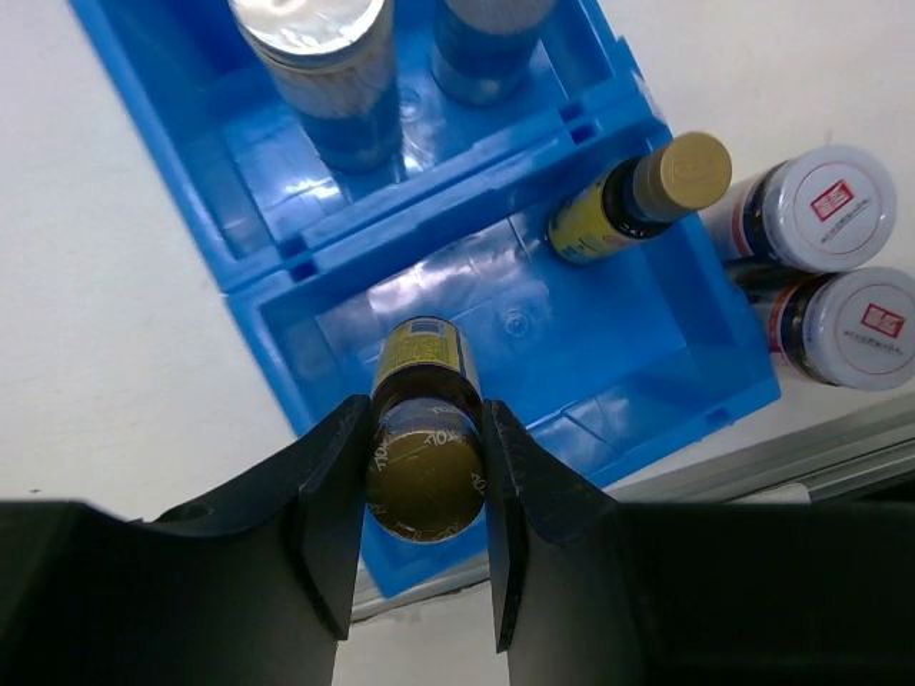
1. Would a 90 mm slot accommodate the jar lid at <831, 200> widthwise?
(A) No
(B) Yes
B
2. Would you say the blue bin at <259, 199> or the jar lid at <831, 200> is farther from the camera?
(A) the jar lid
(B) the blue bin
B
